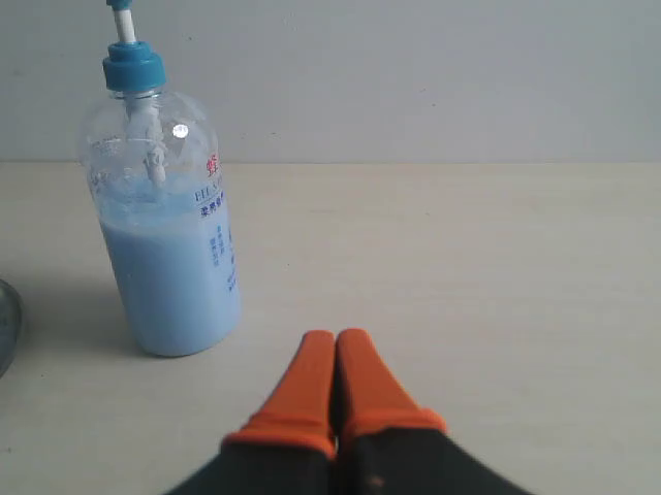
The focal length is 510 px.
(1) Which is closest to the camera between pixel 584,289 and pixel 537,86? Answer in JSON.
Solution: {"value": "pixel 584,289"}
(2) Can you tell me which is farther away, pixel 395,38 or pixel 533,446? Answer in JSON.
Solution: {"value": "pixel 395,38"}
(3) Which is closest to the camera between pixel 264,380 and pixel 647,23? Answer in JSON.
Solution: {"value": "pixel 264,380"}
